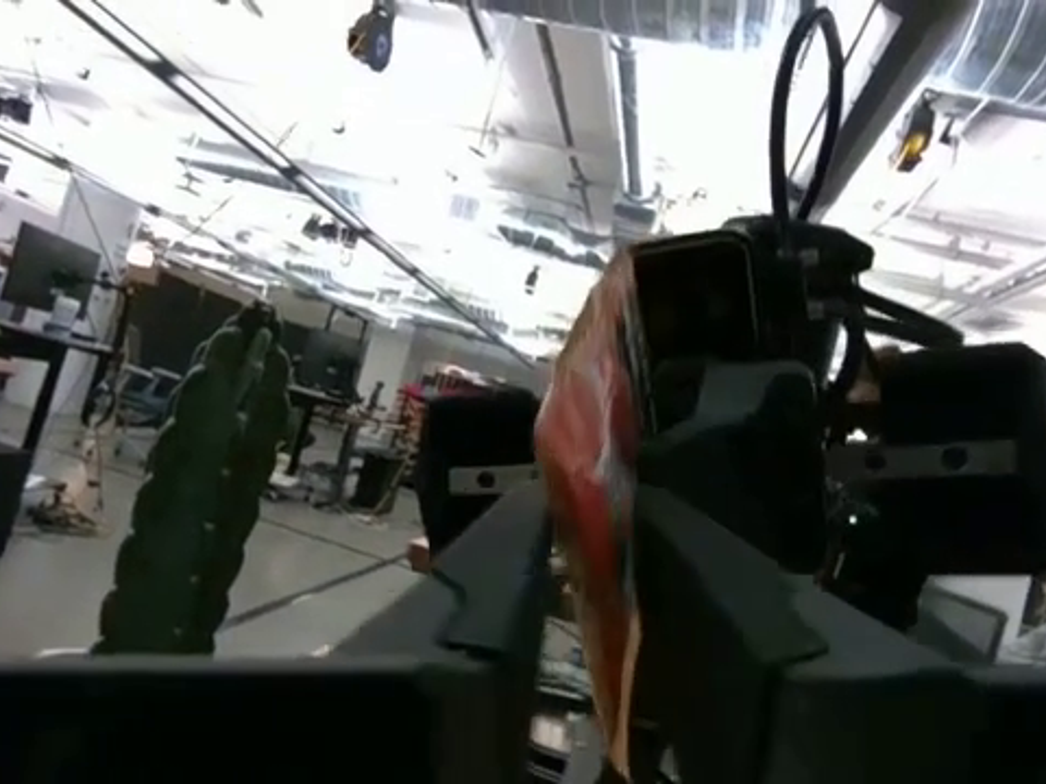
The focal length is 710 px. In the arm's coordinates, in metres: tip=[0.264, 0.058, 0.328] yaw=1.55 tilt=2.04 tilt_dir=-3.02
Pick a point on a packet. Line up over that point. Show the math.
Packet: pixel (600, 438)
Spot straight below the gripper: (604, 520)
Offset right in the picture ≈ -0.005 m
Offset up in the picture ≈ -0.013 m, after correcting for the viewing angle (in raw pixels, the point is above the landing spot)
Picture right, in the arm's axes = (cos(yaw), sin(yaw)) = (cos(1.55), sin(1.55)) = (0.021, 1.000)
Picture up, in the arm's axes = (-sin(yaw), cos(yaw)) = (-1.000, 0.021)
Move = offset right · picture right + offset up · picture up = -0.005 · (0.021, 1.000) + (-0.013) · (-1.000, 0.021) = (0.013, -0.005) m
Target = tip + move = (0.264, 0.058) + (0.013, -0.005) = (0.277, 0.053) m
Distance to move = √(0.013² + (-0.005)²) = 0.014 m
Lined up before moving (within 0.02 m)? 0.014 < 0.02, so yes
